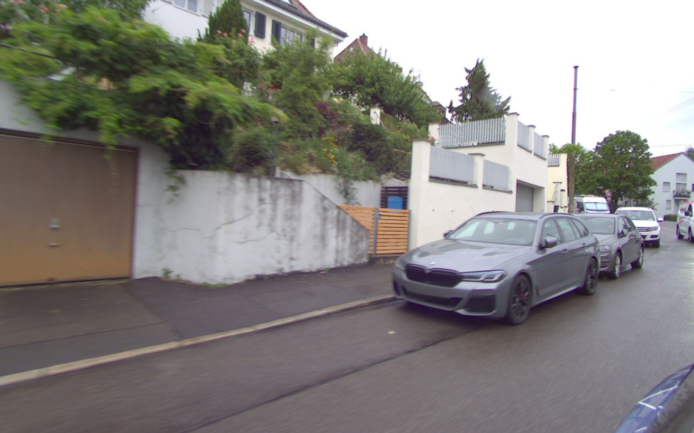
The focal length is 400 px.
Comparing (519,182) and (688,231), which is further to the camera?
(688,231)

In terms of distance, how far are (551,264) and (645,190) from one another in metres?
74.4

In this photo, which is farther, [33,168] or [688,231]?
[688,231]

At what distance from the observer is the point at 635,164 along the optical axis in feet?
204

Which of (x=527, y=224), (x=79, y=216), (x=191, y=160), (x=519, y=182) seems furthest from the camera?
(x=519, y=182)

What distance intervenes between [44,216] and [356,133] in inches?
330

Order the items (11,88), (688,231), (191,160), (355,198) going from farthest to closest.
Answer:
(688,231)
(355,198)
(191,160)
(11,88)

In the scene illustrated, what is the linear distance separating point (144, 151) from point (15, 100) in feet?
6.39

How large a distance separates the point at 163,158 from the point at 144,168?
1.31 feet

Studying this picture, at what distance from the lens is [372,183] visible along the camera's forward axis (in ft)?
36.7

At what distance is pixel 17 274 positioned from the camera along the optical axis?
5920mm

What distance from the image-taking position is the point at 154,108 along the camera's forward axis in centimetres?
714

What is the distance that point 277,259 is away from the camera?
775cm

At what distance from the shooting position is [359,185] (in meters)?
10.8

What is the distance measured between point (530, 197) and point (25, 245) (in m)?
17.8

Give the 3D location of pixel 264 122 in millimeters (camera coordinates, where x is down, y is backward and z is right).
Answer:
(-2347, -10279, -2136)

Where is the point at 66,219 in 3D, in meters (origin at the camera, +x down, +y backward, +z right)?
(0.05, -6.35, -4.59)

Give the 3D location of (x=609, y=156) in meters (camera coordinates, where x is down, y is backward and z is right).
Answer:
(-8.71, -62.07, 39.41)

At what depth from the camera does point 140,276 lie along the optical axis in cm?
718

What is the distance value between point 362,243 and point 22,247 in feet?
20.6

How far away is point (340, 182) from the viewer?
1040 centimetres

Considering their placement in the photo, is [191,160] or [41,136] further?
[191,160]

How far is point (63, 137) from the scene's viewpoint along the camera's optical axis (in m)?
6.27
